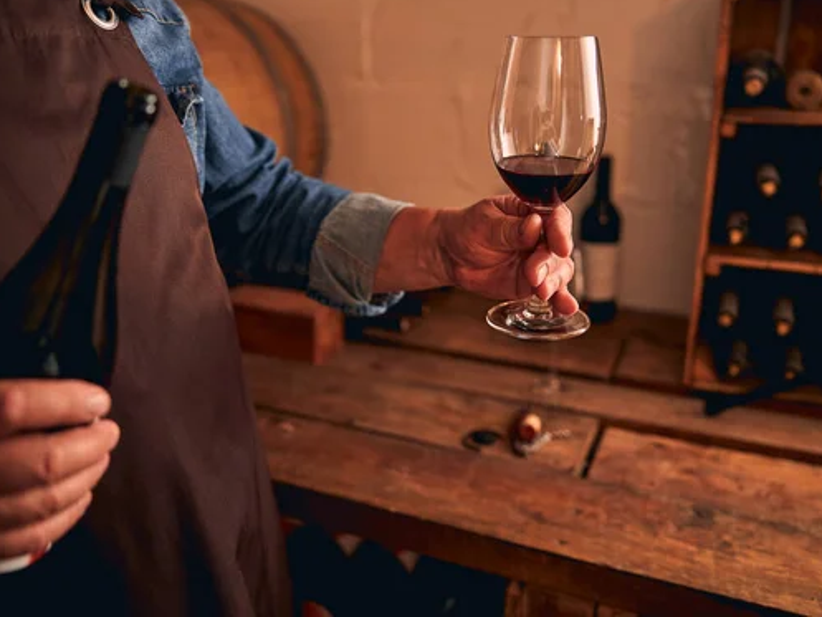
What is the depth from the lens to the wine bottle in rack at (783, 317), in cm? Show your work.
Edges: (781, 297), (785, 336)
Physical size parallel to the image plane ≈ 7.4 cm
Size in the image = √((785 − 781)² + (336 − 297)²) = 39 px
Focal length ≈ 730 px
Depth = focal length × physical size ÷ size in the image = 730 × 7.4 ÷ 39 = 138.5 cm
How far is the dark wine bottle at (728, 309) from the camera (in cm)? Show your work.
Edges: (731, 291), (724, 328)
Physical size parallel to the image plane ≈ 7.2 cm
Size in the image = √((731 − 724)² + (328 − 291)²) = 38 px
Depth = focal length × physical size ÷ size in the image = 730 × 7.2 ÷ 38 = 138.3 cm
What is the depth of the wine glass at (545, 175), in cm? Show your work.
Edges: (549, 36), (543, 340)
Physical size parallel to the image plane ≈ 34.2 cm
Size in the image = √((549 − 543)² + (340 − 36)²) = 304 px
Depth = focal length × physical size ÷ size in the image = 730 × 34.2 ÷ 304 = 82.1 cm
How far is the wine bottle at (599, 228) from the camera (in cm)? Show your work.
Edges: (602, 155), (601, 323)
Physical size parallel to the image plane ≈ 39.2 cm
Size in the image = √((602 − 601)² + (323 − 155)²) = 168 px
Depth = focal length × physical size ÷ size in the image = 730 × 39.2 ÷ 168 = 170.3 cm
